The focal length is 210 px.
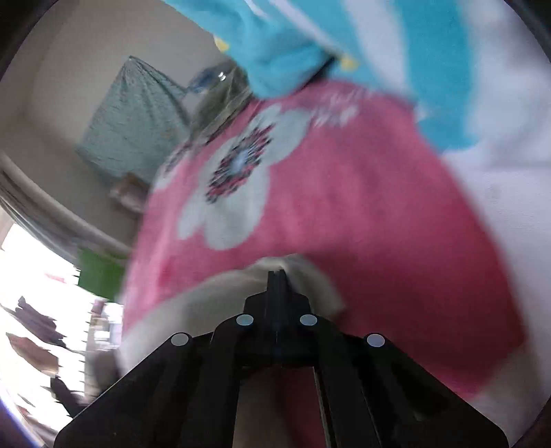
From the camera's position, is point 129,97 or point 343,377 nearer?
point 343,377

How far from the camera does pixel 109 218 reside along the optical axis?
59.90 inches

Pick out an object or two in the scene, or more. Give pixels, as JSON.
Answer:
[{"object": "beige garment", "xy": [302, 276]}]

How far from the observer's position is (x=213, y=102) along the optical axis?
343 millimetres

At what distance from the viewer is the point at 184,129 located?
1.452m

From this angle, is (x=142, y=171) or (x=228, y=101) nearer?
(x=228, y=101)

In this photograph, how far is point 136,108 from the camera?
3.978 feet

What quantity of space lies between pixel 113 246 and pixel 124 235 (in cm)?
15.8

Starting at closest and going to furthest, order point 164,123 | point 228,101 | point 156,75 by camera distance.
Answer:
point 228,101 < point 156,75 < point 164,123

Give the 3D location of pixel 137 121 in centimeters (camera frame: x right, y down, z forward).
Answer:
(-114.4, -85.6, 129.4)

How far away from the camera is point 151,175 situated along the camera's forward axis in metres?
1.666

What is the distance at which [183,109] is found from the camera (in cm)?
133.6

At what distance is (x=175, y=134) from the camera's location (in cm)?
146.4

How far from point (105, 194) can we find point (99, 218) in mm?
288

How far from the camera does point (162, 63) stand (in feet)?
3.385

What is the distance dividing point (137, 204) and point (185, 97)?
1.028 m

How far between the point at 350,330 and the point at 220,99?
408 millimetres

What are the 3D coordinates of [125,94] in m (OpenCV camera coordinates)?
(-1.204, -1.040, 1.097)
